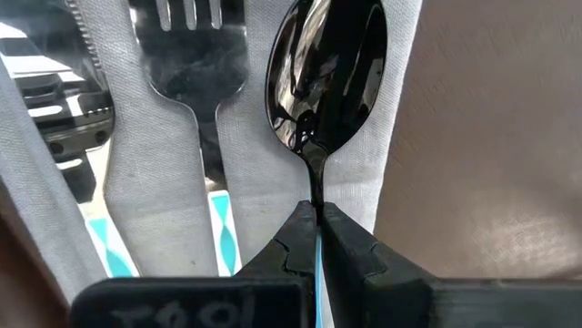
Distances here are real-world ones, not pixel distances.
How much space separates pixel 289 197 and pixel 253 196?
1.4cm

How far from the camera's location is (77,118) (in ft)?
0.254

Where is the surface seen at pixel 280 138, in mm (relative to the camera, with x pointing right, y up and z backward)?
(-4, 9, -93)

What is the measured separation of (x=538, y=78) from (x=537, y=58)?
10mm

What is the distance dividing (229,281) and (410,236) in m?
0.141

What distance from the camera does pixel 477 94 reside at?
0.121 m

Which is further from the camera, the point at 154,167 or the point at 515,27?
the point at 515,27

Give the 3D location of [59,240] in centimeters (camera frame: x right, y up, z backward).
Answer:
(-7.4, -2.3, -9.2)

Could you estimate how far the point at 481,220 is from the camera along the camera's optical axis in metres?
0.169

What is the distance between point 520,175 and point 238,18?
0.166m

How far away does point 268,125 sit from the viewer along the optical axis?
94 millimetres

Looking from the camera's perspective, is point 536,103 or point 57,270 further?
point 536,103

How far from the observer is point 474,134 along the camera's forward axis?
132 millimetres

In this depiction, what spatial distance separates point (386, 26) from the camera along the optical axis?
8.4 centimetres

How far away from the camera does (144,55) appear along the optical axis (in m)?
0.075

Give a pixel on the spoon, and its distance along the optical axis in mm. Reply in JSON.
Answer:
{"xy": [329, 67], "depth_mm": 86}

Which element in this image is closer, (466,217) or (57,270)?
(57,270)

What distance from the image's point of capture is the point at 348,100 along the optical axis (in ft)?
0.299

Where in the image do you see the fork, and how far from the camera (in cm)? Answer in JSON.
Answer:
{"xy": [188, 55], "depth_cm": 7.8}
